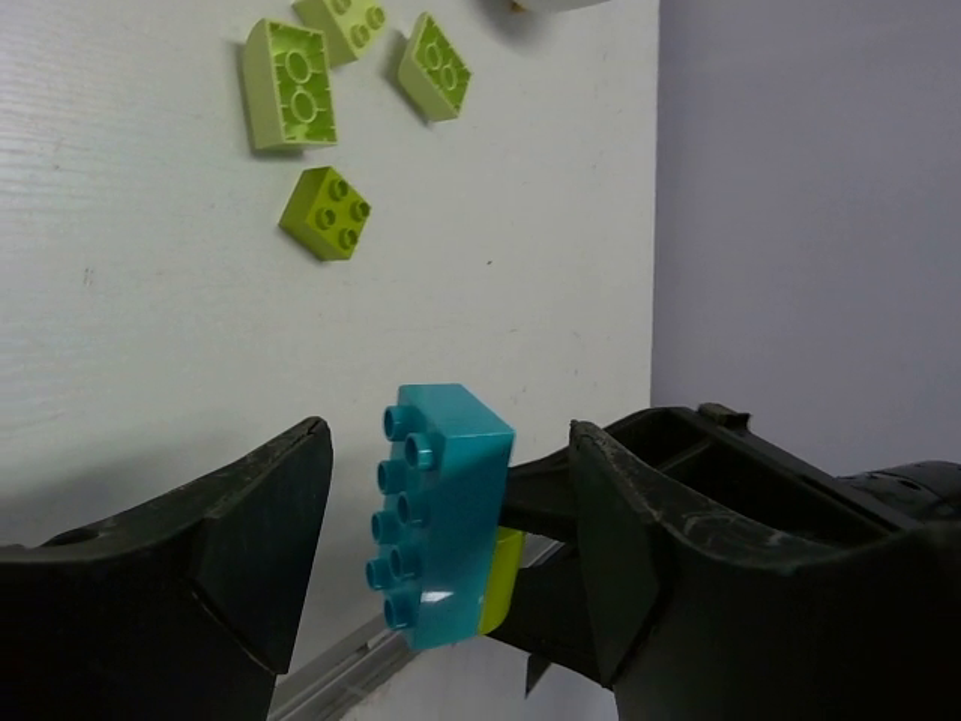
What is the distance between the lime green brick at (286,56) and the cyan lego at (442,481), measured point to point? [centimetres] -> 20.0 cm
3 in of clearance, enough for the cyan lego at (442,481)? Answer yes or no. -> yes
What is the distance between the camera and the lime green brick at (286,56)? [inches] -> 9.6 in
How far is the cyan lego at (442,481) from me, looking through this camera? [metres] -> 0.138 m
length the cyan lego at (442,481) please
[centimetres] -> 7.0 cm
